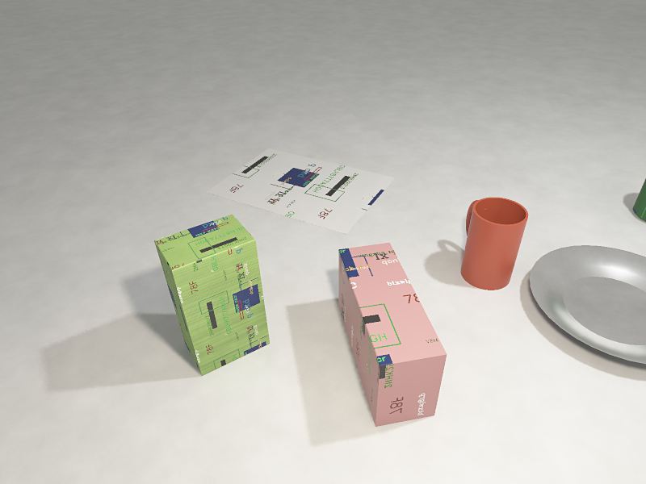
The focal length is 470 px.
**Question:** Is the box seen at (x=216, y=290) farther from the camera than the mug seen at (x=492, y=241), or is it the other way around? Answer in a sentence.
**Answer:** In this photo, of the box seen at (x=216, y=290) and the mug seen at (x=492, y=241), the more distant one is the mug.

**Question:** What's the camera depth reading for point (x=546, y=21), in mm? A rough figure will do. Answer in a sentence.
**Answer:** Looking through the camera, point (x=546, y=21) is about 1920 mm away.

**Question:** Point (x=315, y=160) and point (x=391, y=422): which one is nearer to the camera? Answer in a sentence.
**Answer:** In this photo, of point (x=315, y=160) and point (x=391, y=422), the one closer to the camera is point (x=391, y=422).

**Question:** Can you estimate how far the box seen at (x=216, y=290) is from the mug seen at (x=492, y=241), in mm? A rough figure will do. Answer in a sentence.
**Answer:** The Euclidean distance from the mug seen at (x=492, y=241) to the box seen at (x=216, y=290) measures 352 mm.

**Question:** Work out how far point (x=214, y=247) is from point (x=546, y=21). Give it in mm. A rough figure will do. Answer in a sentence.
**Answer:** The 3D distance between point (x=214, y=247) and point (x=546, y=21) comes to 1993 mm.

**Question:** How much deeper does point (x=295, y=125) sit in the image than point (x=589, y=442), in mm? A rough figure will do. Answer in a sentence.
**Answer:** The additional distance from the camera to point (x=295, y=125), beyond point (x=589, y=442), is 658 mm.

